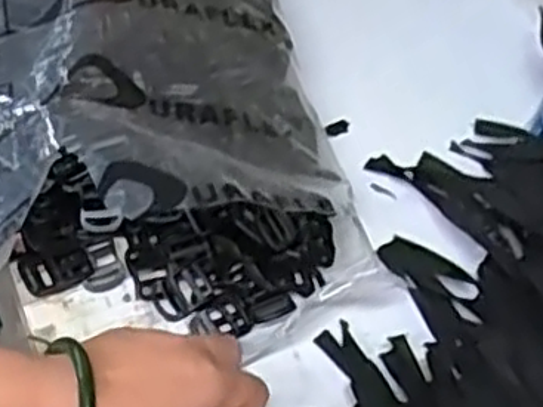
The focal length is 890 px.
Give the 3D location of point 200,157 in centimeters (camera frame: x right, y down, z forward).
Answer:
(-4.2, -2.7, 52.7)

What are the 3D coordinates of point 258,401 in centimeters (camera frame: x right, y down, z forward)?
(-0.7, 9.9, 44.9)

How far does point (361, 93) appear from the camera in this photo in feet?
2.226

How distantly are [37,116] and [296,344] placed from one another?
0.664 feet

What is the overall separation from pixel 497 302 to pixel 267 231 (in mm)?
140

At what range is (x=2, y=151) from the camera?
500 mm

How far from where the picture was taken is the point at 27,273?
52.2 cm

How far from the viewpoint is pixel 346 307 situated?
0.554 meters

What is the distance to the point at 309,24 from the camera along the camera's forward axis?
69.5 centimetres

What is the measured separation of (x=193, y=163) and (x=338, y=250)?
0.108 metres

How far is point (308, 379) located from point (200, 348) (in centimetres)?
10.6

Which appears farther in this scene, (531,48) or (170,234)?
(531,48)

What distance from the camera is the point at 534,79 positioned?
0.713 meters

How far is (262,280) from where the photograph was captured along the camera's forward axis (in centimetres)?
53.3

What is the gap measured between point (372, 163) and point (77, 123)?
20.4cm

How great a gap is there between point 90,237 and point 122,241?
0.77 inches

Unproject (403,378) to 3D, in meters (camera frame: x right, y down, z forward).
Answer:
(0.072, 0.098, 0.515)

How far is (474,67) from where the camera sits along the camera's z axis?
0.719 m

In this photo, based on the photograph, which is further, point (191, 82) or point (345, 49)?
point (345, 49)

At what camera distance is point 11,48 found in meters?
0.543
